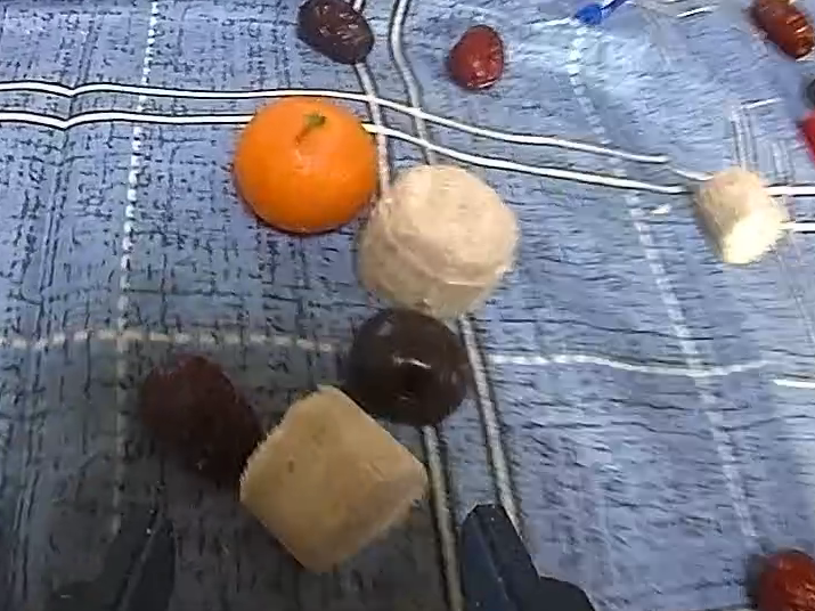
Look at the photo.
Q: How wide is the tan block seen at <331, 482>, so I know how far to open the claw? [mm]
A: 28 mm
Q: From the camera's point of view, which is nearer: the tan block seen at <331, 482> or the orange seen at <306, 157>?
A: The tan block
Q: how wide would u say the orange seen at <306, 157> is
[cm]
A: 3.4 cm
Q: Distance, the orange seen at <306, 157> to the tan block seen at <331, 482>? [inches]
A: 3.1 in
